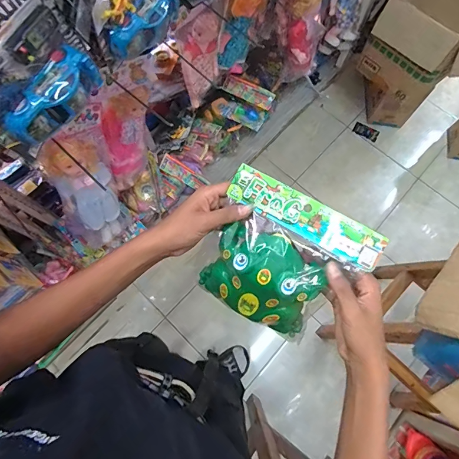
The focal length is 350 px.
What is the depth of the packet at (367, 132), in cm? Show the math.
Edges: (353, 126), (377, 137)
Actual span: about 12.2 cm
Span in pixels = sqrt((377 - 353)^2 + (137 - 126)^2) = 26 px
Depth = focal length * actual span / span in pixels = 350 * 12.2 / 26 = 164.2 cm
